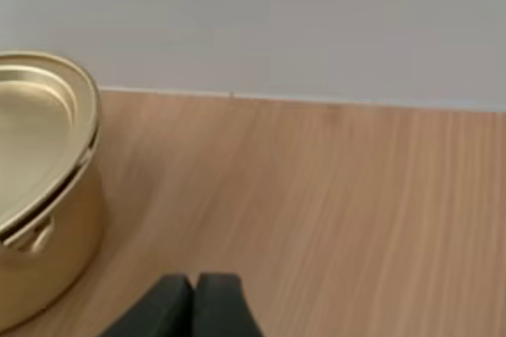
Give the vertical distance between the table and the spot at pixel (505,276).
0.0 cm
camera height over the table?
26.8 cm
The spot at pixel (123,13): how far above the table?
6.3 cm
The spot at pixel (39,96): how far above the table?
7.1 cm
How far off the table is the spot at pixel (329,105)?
0.0 cm
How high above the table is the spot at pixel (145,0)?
7.3 cm
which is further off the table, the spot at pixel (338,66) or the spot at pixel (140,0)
The spot at pixel (140,0)
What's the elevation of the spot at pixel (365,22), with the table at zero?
5.9 cm
